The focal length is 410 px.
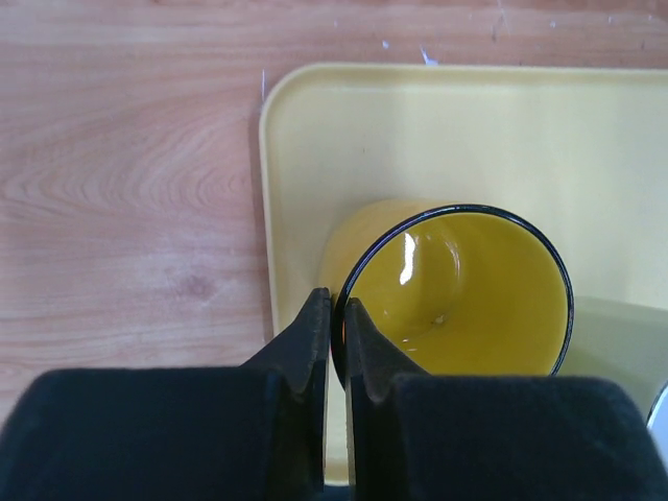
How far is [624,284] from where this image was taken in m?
0.261

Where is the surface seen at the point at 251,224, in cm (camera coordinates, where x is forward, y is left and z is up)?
(21.1, 4.6, 1.5)

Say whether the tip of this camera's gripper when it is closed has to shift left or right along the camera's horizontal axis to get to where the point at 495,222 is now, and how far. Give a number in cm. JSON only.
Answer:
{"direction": "right", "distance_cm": 6.3}

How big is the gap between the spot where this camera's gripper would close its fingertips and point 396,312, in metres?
0.072

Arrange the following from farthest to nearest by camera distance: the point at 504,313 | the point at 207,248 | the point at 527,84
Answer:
the point at 527,84, the point at 207,248, the point at 504,313

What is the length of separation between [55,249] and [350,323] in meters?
0.161

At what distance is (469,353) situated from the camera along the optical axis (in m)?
0.187

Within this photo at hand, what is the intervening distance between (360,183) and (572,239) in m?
0.139

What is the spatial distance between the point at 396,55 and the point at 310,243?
111 mm

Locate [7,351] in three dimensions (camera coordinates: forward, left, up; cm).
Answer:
(19.2, 15.9, -4.6)

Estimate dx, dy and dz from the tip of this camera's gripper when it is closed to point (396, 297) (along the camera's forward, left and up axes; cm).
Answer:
(6.4, -3.0, -0.4)

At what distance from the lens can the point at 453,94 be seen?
0.733 feet

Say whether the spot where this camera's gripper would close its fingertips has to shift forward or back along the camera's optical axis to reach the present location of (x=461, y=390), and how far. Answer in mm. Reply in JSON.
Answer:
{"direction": "back", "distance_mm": 115}

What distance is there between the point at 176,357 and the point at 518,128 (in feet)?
0.744

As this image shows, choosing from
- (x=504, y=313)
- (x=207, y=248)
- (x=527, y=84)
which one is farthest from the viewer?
(x=527, y=84)

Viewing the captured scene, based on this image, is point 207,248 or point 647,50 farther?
point 647,50

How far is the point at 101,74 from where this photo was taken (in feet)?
0.623

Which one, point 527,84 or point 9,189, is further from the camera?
point 527,84

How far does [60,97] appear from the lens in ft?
0.614

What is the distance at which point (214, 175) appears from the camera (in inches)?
8.07

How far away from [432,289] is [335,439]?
0.101 m

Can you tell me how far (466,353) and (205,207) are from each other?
14.5 cm

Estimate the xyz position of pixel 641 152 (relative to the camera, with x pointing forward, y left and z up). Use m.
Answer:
(0.253, -0.189, 0.064)

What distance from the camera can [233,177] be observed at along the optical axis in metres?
0.207

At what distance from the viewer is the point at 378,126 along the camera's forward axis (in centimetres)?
21.7

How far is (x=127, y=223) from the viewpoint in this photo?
19.9cm

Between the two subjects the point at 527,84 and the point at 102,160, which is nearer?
the point at 102,160
